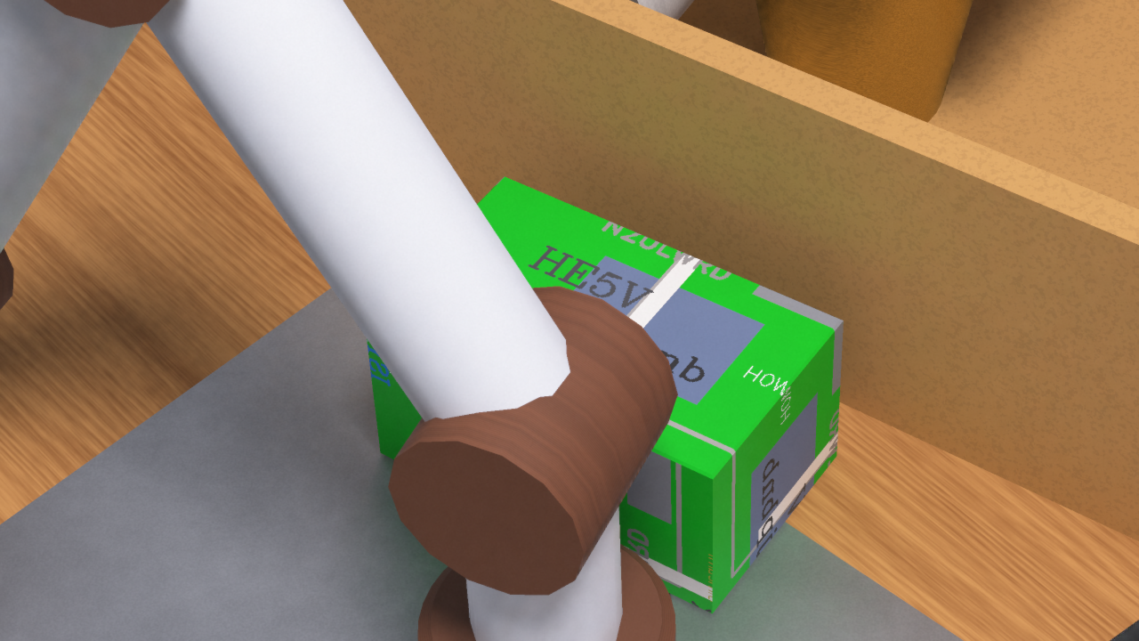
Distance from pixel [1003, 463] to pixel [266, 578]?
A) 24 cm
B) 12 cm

A

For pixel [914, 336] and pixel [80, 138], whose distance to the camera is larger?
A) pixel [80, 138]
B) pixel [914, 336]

A

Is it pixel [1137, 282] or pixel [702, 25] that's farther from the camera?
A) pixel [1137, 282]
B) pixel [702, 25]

B

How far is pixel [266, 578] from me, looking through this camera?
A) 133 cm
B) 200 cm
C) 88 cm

C

